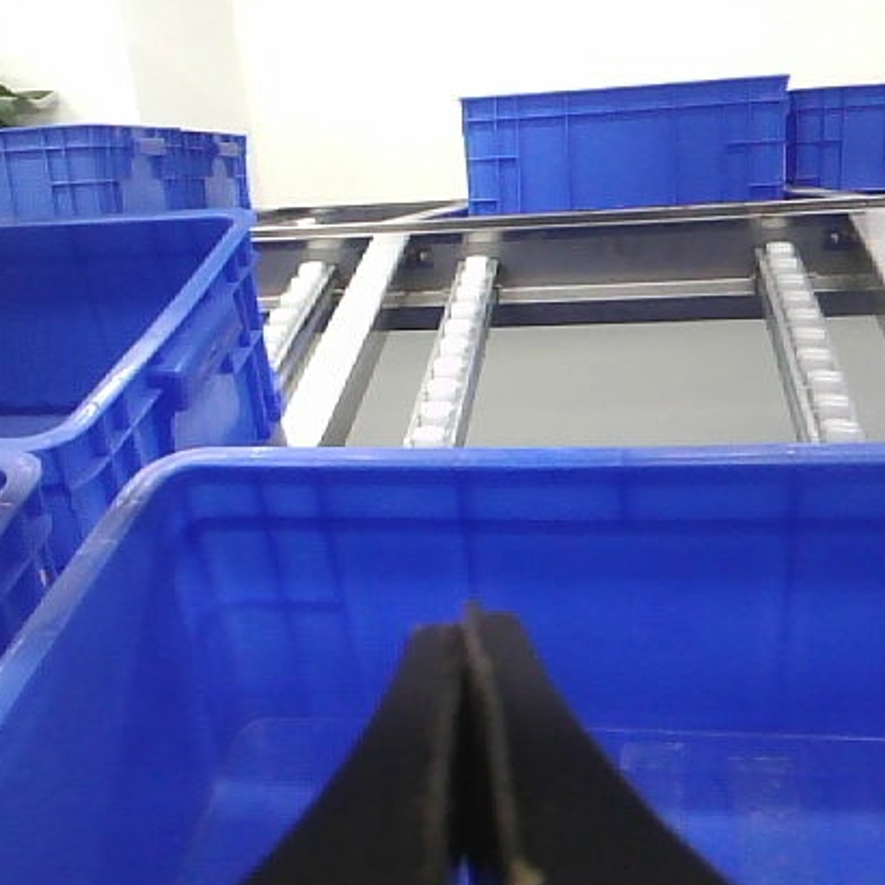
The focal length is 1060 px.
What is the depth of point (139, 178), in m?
1.64
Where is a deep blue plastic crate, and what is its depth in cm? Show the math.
Location: (702, 141)
Edge pixels: (467, 155), (784, 137)
Apparent span = sqrt((784 - 467)**2 + (155 - 137)**2) = 318 px
Actual span ~ 42.5 cm
Depth = focal length * actual span / apparent span = 1060 * 42.5 / 318 = 141.7 cm
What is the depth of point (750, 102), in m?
1.41
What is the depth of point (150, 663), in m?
0.46
